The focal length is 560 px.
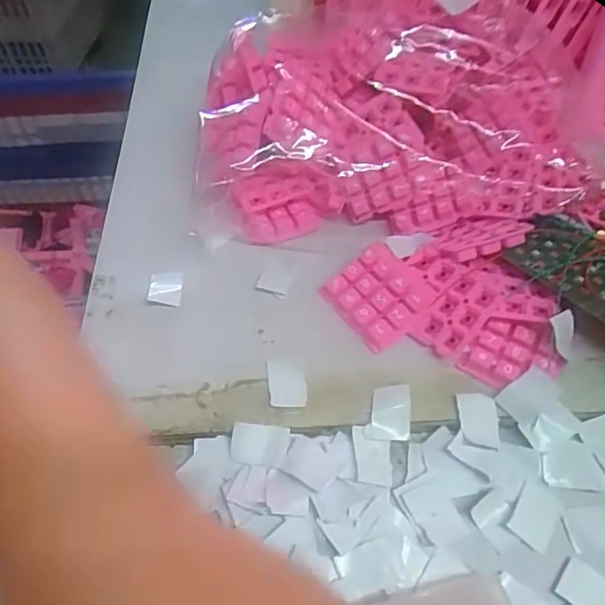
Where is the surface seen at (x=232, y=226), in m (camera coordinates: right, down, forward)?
(-0.048, -0.052, 0.377)

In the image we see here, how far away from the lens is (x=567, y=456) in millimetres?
296

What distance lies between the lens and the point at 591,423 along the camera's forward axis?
0.991 feet

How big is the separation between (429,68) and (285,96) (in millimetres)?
104

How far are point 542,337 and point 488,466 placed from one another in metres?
0.082

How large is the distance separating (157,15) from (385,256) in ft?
1.573

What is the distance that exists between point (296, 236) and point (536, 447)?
19.5 centimetres

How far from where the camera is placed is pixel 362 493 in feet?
0.917

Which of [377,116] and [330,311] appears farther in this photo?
[377,116]

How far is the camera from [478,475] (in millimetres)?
288

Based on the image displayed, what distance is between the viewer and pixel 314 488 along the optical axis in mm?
277

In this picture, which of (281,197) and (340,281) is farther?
(281,197)

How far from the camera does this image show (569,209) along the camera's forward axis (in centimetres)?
37.9

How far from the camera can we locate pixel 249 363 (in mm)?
322

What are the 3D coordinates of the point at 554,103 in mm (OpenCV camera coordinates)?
(173, -136, 383)

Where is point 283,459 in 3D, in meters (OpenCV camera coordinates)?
(-0.010, 0.081, 0.288)

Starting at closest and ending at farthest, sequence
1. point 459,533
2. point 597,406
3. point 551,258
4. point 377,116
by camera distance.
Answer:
point 459,533, point 597,406, point 551,258, point 377,116

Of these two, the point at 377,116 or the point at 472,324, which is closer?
the point at 472,324

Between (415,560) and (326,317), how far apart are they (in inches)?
5.49

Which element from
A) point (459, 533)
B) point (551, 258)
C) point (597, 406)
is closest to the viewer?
point (459, 533)

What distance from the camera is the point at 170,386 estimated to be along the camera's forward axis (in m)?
0.310

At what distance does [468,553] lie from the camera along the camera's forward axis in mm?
271

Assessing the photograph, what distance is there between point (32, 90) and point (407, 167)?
860 mm
